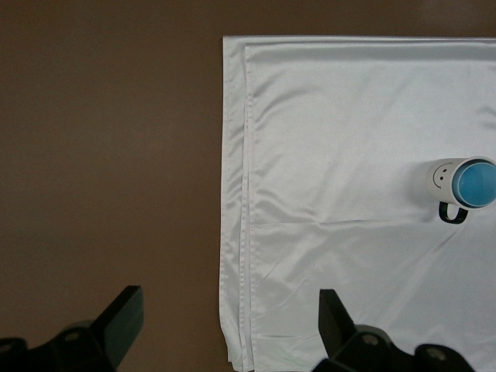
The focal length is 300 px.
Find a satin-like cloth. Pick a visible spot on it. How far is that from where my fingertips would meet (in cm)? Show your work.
Where the fingertips would meet: pixel (231, 302), depth ≈ 16.4 cm
Satin-like cloth: pixel (338, 123), depth ≈ 59.4 cm
Ahead = object depth - fingertip depth = 59.4 - 16.4 = 43.0 cm
Right of the fingertips ≈ 18.4 cm
Down from the fingertips ≈ -19.2 cm
Distance = √(ahead² + right² + down²) = √(43.0² + 18.4² + (-19.2)²) = 50.6 cm
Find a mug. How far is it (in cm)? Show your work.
Location: (460, 182)
Edges: (459, 158), (463, 220)
Span in the image = √((463 - 459)² + (220 - 158)²) = 62 px
Actual span ≈ 11.3 cm
Distance from the camera = focal length × actual span / span in the image = 300 × 11.3 / 62 = 54.7 cm
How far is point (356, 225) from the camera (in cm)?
61.4
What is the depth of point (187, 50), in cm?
58.8
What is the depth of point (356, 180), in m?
0.605
